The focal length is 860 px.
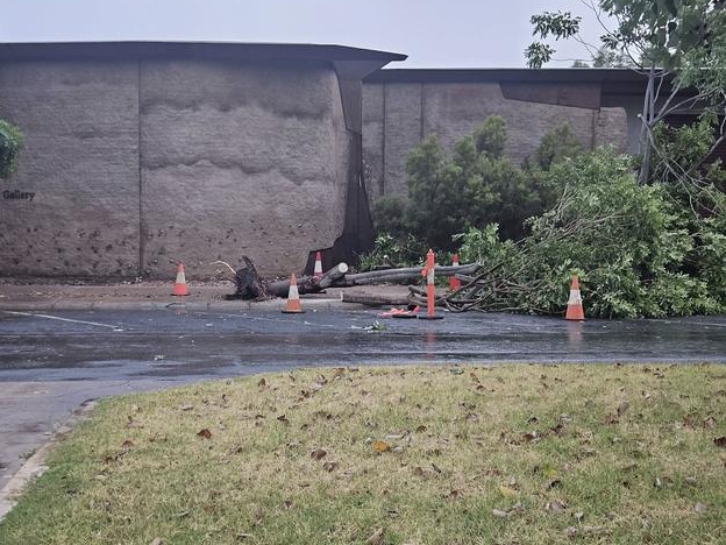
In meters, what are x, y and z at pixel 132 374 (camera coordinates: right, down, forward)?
(-2.46, 1.09, 9.14)

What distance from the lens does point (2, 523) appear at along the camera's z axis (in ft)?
14.3

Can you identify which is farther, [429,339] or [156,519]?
[429,339]

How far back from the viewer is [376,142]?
83.0 ft

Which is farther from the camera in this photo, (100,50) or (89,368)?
(100,50)

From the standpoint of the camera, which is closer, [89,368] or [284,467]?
[284,467]

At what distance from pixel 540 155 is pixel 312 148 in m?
6.23

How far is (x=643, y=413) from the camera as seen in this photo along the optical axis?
6.57 m

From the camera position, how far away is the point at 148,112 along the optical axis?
21772 millimetres

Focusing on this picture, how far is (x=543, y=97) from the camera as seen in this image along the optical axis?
2477cm

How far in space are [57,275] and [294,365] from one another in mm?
14092

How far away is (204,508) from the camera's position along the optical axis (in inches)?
181

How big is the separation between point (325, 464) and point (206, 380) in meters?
3.63

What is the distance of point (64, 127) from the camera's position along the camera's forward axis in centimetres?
2171

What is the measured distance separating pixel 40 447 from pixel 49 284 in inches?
631

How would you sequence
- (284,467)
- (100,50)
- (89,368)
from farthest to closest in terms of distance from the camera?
(100,50), (89,368), (284,467)

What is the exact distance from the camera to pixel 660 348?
1105cm

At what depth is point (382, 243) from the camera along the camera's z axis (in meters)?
23.3

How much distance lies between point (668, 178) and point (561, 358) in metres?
10.4

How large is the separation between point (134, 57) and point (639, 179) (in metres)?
12.6

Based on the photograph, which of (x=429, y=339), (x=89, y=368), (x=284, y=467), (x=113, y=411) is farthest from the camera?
(x=429, y=339)

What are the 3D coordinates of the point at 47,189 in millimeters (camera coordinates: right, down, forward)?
(-8052, -2121, 21826)

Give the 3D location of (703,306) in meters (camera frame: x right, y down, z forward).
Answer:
(6.22, 0.63, 15.73)
